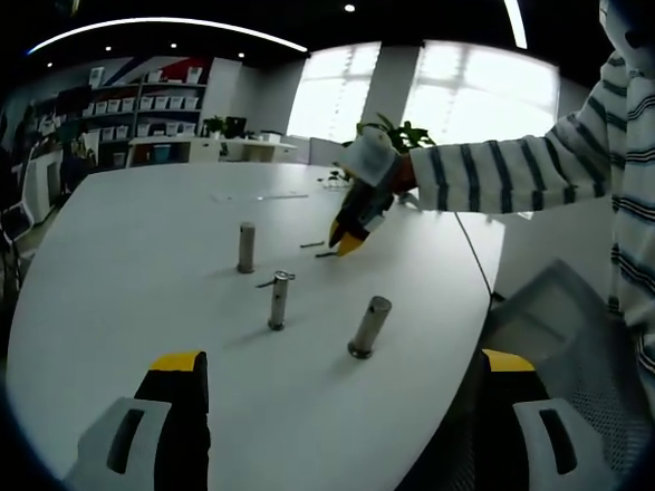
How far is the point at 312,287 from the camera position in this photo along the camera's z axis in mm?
309

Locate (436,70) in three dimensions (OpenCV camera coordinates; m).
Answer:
(1.314, -2.176, 2.089)

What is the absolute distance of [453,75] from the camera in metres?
1.96

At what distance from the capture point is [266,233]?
42.2 centimetres

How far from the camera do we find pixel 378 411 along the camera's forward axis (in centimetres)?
16.1

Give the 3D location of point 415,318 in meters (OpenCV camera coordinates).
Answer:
(0.118, 0.098, 0.291)

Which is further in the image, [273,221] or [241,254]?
[273,221]

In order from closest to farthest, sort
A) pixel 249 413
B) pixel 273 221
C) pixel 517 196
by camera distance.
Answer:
pixel 249 413 < pixel 517 196 < pixel 273 221

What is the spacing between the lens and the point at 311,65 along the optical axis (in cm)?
361.2

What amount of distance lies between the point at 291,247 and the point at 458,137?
2621mm

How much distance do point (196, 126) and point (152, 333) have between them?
5.61m

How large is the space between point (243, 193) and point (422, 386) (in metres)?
0.61

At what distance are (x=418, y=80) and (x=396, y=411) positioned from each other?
10.747 ft

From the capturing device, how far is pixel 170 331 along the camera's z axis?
182mm

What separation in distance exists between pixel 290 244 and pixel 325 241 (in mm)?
74

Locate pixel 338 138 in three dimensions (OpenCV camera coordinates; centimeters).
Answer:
(16.4, -168.2, 345.9)

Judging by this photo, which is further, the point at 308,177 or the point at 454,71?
the point at 454,71

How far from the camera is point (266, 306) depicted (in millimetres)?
256

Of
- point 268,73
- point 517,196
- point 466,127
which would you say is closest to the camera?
point 517,196

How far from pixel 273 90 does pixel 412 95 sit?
3.49 m

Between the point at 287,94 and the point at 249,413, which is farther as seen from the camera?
the point at 287,94

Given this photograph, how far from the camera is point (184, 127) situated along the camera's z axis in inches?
156.18

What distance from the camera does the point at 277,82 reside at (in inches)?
171.18
